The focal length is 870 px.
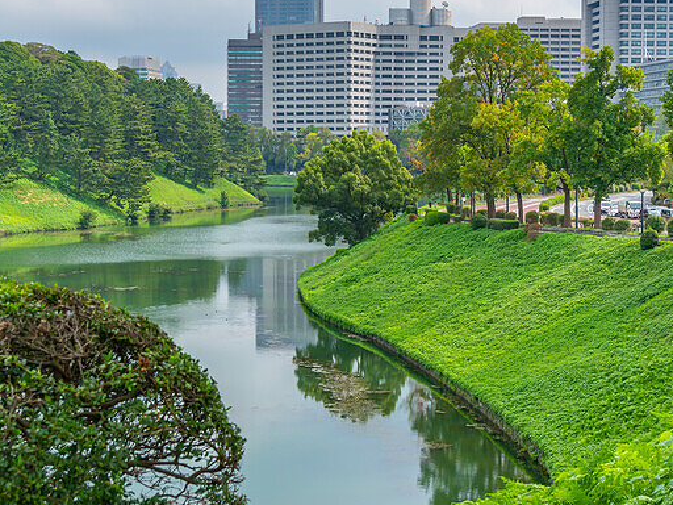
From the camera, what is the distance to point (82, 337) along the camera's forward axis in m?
4.27

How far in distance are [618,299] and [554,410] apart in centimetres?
627

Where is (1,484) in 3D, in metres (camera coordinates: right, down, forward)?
(-1.41, 0.97, 3.68)

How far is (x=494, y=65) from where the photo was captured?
38.6 m

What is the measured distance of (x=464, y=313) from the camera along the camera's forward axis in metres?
26.2

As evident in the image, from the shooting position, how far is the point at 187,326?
29258mm

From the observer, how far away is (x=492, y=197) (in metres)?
38.5

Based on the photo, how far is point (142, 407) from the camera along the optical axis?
4.25m

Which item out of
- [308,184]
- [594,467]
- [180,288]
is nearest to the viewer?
[594,467]

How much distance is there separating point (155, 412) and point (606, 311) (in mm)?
18668

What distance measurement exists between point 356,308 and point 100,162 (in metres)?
49.9

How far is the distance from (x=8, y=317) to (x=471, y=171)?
108 feet

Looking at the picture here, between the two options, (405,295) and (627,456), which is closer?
(627,456)

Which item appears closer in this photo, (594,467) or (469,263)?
(594,467)

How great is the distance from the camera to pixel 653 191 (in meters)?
54.2

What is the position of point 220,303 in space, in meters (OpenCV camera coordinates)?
(-4.58, 1.96, 34.12)

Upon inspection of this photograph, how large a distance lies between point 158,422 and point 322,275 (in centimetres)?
3332

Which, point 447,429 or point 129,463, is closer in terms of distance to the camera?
point 129,463

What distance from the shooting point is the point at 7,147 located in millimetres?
68574

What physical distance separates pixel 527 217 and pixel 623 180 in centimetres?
375

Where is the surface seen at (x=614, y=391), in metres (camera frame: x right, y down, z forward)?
(5.11, 2.53, 16.15)

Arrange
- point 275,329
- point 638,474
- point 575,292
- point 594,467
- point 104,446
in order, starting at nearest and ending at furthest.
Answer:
point 104,446 → point 638,474 → point 594,467 → point 575,292 → point 275,329

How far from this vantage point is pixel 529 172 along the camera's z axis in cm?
3356
